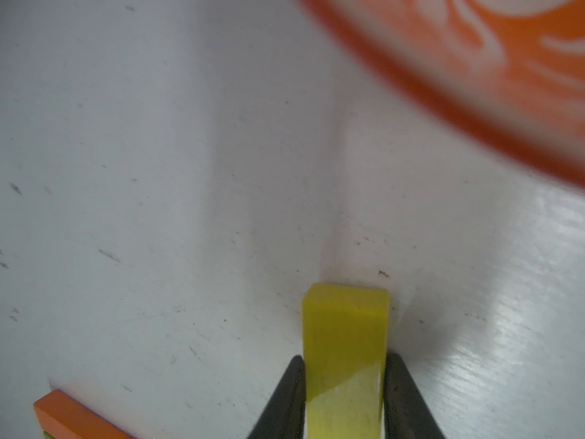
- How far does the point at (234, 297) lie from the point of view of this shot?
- Depth: 106 millimeters.
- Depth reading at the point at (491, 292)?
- It's 63 millimeters away.
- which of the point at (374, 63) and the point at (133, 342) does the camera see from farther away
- The point at (133, 342) is more distant.
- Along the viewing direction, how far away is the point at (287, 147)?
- About 81 millimeters.
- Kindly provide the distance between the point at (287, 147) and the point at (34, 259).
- Close to 178 millimeters.
